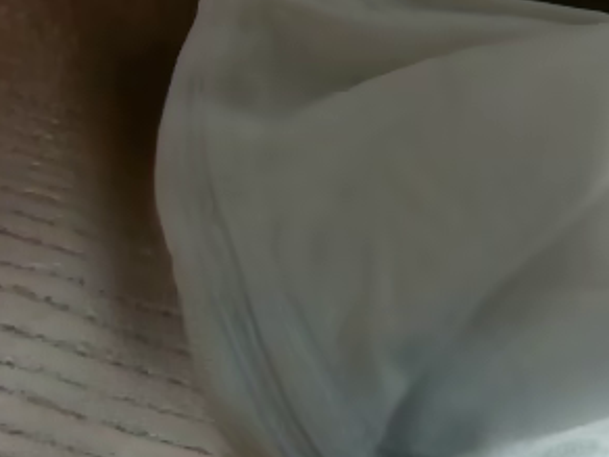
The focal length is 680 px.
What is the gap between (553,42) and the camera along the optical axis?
14.7 cm

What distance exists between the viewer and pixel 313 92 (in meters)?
0.140

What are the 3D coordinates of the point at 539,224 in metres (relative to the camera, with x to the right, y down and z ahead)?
(0.052, -0.001, 0.148)

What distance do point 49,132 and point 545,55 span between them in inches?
4.16

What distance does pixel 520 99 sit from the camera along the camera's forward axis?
145mm

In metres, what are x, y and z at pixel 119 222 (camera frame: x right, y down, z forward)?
(-0.039, -0.001, 0.147)

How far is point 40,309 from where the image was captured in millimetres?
147

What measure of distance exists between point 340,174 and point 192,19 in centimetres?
4.4

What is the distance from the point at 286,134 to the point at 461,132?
3.8 cm

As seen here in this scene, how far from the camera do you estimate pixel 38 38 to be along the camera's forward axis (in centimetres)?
13.9

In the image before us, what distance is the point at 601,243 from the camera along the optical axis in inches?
5.93

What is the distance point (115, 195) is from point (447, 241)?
0.232 feet

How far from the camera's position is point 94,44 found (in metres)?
0.141

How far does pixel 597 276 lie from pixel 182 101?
0.098 metres

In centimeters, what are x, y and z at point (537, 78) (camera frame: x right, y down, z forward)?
(5.1, -3.2, 14.5)

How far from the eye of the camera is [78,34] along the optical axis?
0.141 meters

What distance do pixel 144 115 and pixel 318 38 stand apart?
3.9 cm

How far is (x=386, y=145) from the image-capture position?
14.1cm
